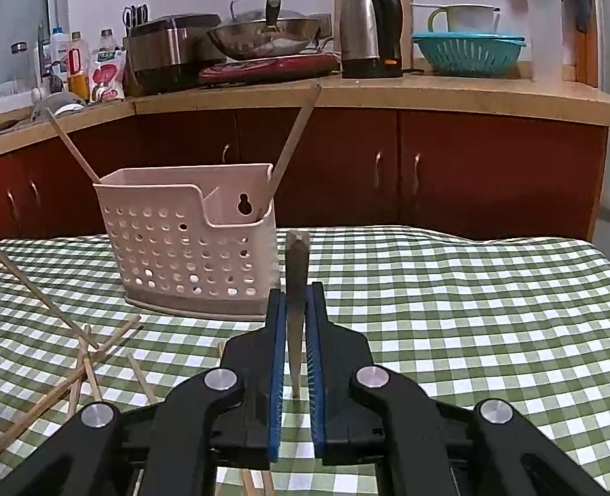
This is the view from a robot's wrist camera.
Input: So how far away from us is the surface at (66, 63) in this picture?
Output: 43.8 inches, roughly.
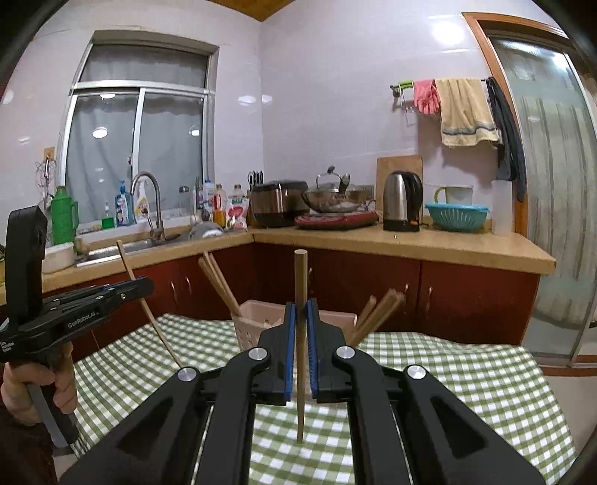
Input: So how far away from us is the surface at (312, 103) in this picture?
Output: 51.6 inches, roughly.
